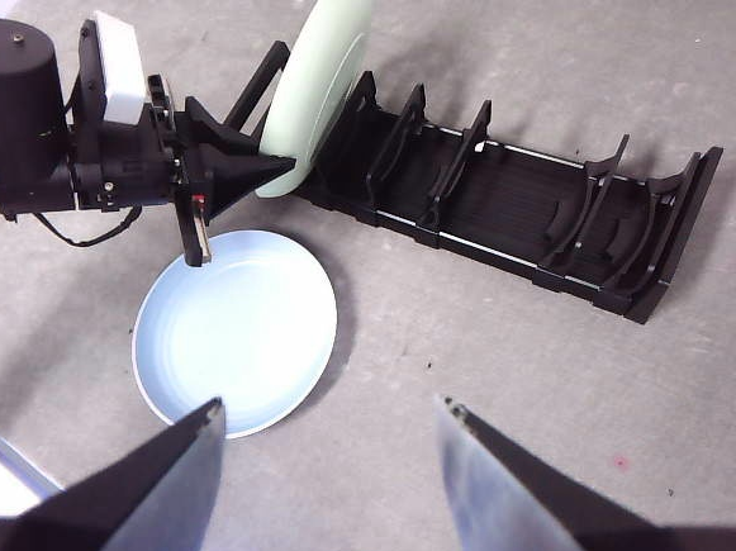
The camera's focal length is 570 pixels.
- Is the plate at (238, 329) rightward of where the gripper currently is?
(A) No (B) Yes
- A
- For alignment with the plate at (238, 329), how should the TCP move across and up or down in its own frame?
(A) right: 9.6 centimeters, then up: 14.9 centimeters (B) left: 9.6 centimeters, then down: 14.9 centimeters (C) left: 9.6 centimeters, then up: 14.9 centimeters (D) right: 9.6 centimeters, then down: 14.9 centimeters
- B
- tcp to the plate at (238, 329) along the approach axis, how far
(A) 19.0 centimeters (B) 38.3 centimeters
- B
